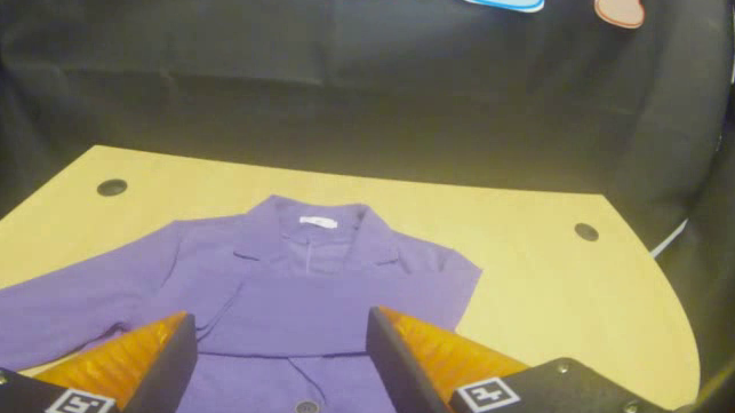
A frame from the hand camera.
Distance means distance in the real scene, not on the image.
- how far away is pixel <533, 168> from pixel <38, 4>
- Approx. 1.132 meters.
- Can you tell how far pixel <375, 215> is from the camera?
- Approx. 0.541 meters.
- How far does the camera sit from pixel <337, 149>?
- Approx. 0.644 meters.
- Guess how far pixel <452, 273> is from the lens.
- Approx. 0.453 meters.
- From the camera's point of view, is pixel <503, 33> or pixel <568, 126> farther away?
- Pixel <568, 126>.
